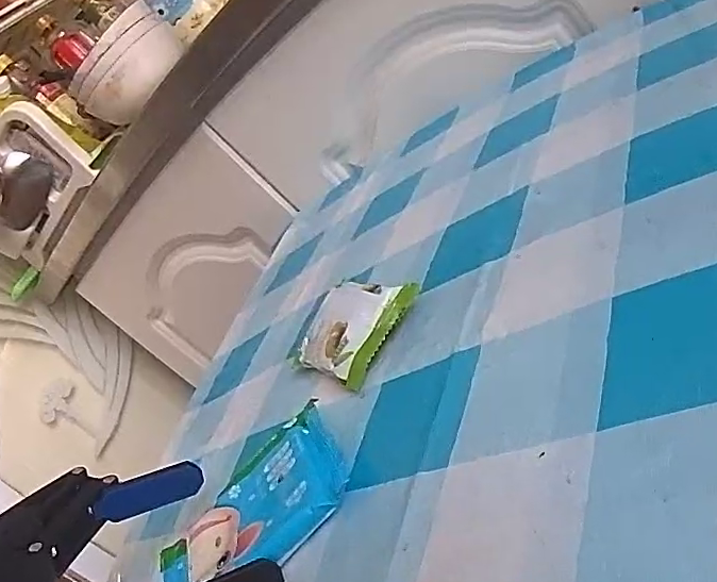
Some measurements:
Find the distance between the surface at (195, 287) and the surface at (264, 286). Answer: ~27.6 cm
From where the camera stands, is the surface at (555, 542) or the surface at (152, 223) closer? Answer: the surface at (555, 542)
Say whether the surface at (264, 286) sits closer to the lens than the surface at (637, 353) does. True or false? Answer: false
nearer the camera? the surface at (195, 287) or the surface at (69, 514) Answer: the surface at (69, 514)
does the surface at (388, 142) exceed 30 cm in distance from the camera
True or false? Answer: true
